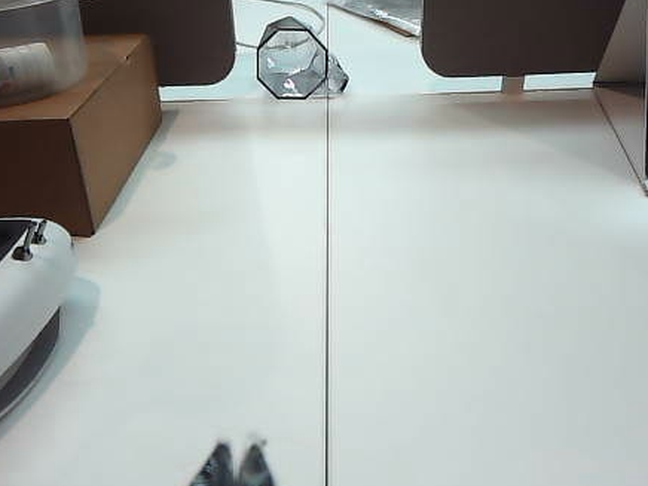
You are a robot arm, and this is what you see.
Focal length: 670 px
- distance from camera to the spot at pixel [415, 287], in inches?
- Estimated at 16.4in.
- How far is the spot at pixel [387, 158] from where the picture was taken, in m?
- Its depth is about 0.580m.
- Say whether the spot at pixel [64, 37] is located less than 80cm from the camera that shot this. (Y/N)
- Y
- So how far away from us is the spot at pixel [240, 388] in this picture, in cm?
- Estimated at 34.5cm.
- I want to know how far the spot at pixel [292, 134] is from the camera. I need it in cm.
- Approximately 63.5cm.
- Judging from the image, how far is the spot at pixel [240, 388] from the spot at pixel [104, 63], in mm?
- Estimated: 334mm.
